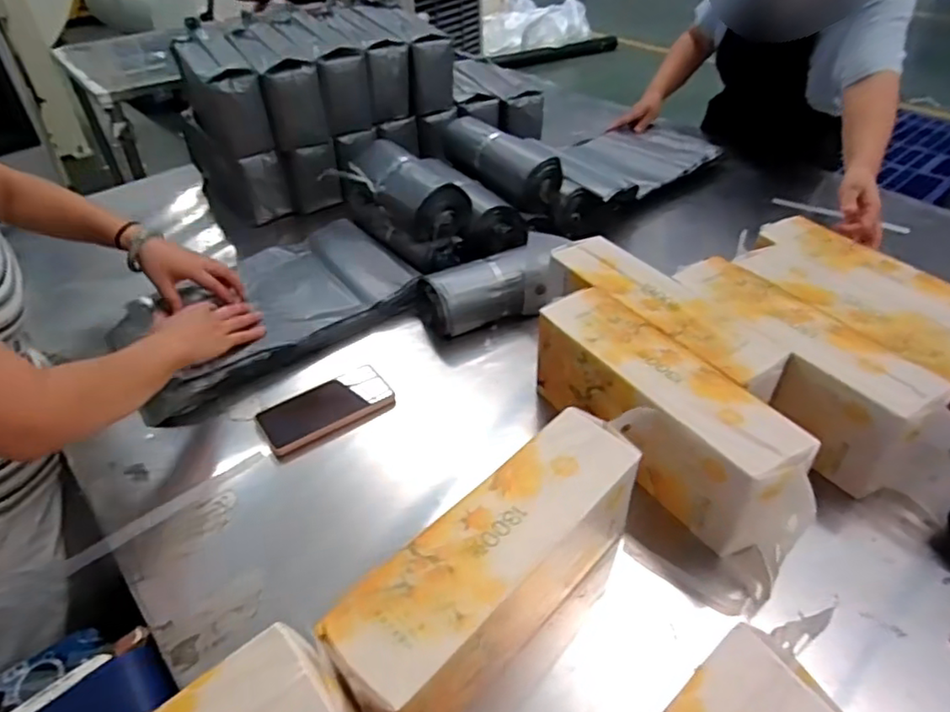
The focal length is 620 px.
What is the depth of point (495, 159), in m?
1.032
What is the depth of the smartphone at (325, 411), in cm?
79.7
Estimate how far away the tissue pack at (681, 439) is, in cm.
68.0
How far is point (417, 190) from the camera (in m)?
0.976
